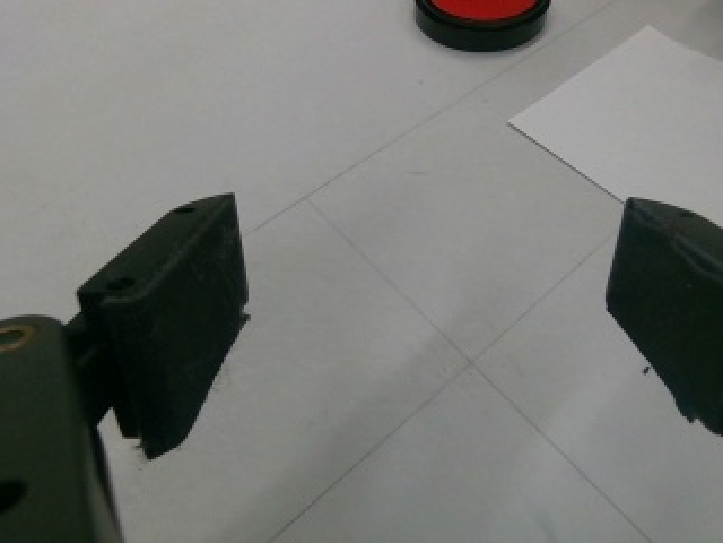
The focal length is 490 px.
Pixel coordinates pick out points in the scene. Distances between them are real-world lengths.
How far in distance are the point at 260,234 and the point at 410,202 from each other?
0.058 m

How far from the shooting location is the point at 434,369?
15.4cm

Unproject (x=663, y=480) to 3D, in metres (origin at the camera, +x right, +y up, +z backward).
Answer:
(0.084, -0.058, -0.130)

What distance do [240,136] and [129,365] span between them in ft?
0.534

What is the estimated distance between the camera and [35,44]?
26.8cm

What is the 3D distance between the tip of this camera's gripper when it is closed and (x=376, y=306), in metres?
0.064

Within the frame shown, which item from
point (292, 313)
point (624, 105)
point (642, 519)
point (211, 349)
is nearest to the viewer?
point (211, 349)

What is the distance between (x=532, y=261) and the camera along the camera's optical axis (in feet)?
0.565

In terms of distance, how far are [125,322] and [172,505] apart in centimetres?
9.2

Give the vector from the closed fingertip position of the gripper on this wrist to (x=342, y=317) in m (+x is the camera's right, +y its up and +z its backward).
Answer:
(-0.018, -0.020, -0.060)

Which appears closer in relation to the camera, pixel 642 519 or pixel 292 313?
pixel 642 519

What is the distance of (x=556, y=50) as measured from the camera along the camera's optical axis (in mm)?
234

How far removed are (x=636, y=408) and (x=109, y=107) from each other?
9.86 inches

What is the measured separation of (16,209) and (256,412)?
137 millimetres

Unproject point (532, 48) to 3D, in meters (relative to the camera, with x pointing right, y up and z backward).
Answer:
(0.085, 0.110, -0.237)

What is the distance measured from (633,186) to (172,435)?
18.3 cm

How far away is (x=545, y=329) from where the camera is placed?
0.158 m

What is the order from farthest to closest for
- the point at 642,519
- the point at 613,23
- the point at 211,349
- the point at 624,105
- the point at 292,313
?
the point at 613,23
the point at 624,105
the point at 292,313
the point at 642,519
the point at 211,349

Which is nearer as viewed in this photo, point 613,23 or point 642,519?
point 642,519

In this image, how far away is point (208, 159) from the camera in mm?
213

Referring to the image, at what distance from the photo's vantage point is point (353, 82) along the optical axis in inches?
9.17

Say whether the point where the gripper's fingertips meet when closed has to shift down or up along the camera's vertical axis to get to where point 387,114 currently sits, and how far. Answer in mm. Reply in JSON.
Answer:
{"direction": "up", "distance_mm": 66}

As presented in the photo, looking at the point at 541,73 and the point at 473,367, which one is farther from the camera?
the point at 541,73

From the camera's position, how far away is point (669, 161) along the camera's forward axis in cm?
19.1

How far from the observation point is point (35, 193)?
21.0 centimetres

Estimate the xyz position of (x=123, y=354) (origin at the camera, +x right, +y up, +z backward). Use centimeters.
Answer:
(-3.4, -1.2, -7.3)

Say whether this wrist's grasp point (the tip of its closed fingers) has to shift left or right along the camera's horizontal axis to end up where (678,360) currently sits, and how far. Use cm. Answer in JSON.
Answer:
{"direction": "right", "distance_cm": 4.2}
